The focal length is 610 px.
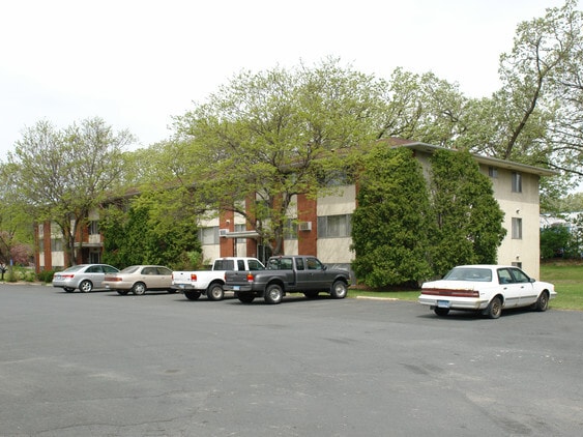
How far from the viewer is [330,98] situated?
31.1 meters

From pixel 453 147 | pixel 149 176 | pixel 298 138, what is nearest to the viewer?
pixel 298 138

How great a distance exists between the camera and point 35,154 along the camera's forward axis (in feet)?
139

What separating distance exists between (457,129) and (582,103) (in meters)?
9.30

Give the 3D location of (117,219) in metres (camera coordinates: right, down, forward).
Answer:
(-13.17, 0.04, 46.07)

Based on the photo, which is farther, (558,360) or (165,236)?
(165,236)

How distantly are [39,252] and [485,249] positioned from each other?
4551 cm

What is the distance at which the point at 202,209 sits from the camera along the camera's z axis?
102 feet

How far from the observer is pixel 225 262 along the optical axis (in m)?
25.1

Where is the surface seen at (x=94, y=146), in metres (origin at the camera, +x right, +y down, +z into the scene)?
(-14.07, -5.15, 43.54)

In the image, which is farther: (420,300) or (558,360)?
(420,300)

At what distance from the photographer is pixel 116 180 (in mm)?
44785

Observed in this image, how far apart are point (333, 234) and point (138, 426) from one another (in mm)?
27050

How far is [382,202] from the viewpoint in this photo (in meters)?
29.0

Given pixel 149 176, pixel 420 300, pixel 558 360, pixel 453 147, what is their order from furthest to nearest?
pixel 453 147 > pixel 149 176 > pixel 420 300 > pixel 558 360

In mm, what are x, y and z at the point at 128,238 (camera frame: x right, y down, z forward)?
(-12070, 1499, 45188)

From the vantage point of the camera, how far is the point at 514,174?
36.0 m

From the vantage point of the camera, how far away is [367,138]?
29.1 m

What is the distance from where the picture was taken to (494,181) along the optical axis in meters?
34.4

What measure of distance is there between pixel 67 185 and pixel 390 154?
24973 millimetres

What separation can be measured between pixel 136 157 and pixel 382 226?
81.2 feet

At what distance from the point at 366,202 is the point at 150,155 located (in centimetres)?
2976

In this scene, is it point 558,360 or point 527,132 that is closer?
point 558,360
